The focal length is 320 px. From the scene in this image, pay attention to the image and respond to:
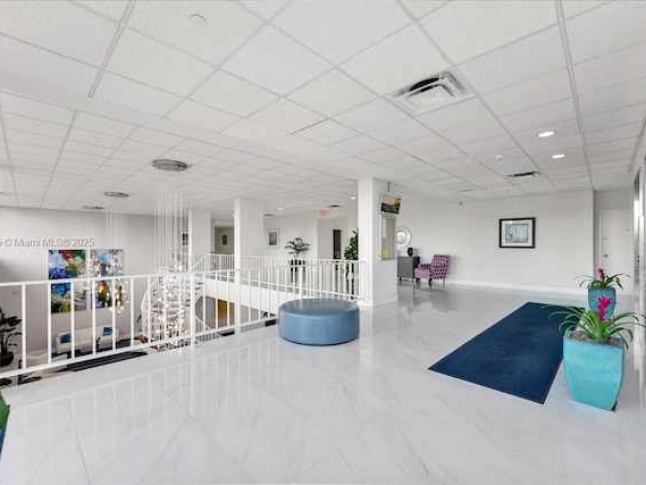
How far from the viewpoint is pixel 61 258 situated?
1049cm

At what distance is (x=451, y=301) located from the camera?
6975mm

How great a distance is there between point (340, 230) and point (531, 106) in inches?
441

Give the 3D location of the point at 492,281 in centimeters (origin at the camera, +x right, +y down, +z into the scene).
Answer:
(475, 109, 927)

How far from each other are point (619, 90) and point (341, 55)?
2595mm

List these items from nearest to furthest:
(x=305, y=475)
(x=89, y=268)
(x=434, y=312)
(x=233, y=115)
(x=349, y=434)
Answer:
1. (x=305, y=475)
2. (x=349, y=434)
3. (x=233, y=115)
4. (x=434, y=312)
5. (x=89, y=268)

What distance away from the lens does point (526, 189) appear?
772 cm

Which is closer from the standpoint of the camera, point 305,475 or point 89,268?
point 305,475

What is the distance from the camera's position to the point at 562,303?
6770mm

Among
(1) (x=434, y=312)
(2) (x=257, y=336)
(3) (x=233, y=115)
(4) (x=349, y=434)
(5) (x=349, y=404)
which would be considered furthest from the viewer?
(1) (x=434, y=312)

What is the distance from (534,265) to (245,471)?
9.14 metres

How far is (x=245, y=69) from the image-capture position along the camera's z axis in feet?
8.24

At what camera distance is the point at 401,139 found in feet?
13.6

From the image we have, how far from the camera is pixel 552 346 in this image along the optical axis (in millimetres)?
3992

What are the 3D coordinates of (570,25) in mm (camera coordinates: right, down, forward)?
(1582, -1389, 2124)

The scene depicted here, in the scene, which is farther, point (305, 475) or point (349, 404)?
point (349, 404)

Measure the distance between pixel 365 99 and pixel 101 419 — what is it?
134 inches

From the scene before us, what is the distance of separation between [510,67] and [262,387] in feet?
10.8

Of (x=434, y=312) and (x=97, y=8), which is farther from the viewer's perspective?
(x=434, y=312)

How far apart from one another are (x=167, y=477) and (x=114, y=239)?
1180 cm

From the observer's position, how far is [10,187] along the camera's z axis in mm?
6603

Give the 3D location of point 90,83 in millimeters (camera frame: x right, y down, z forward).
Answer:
(-1940, -1321, 2615)

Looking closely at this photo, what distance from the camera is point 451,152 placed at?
4744 millimetres
